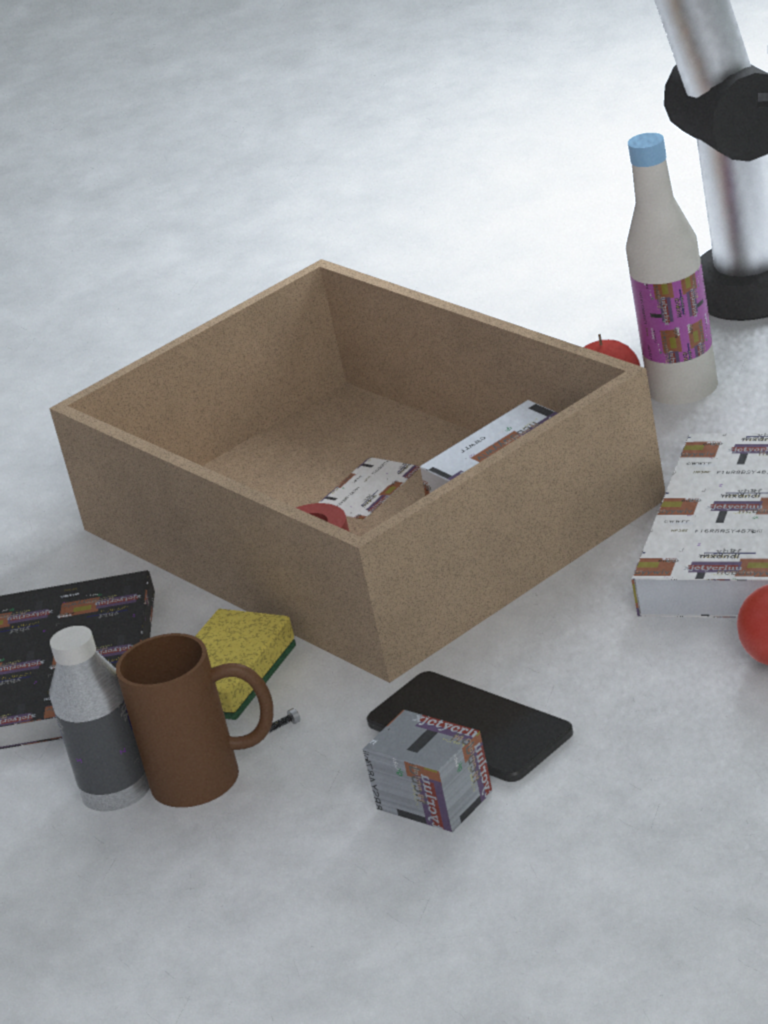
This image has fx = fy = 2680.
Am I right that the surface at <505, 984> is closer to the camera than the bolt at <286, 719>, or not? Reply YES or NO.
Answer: YES
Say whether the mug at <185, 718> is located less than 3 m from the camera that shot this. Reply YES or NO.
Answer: YES
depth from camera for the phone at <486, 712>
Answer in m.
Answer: 1.92 m
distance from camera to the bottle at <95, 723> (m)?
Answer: 1.88 m
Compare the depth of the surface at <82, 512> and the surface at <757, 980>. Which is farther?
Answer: the surface at <82, 512>
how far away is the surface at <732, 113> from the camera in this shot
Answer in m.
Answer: 2.27 m
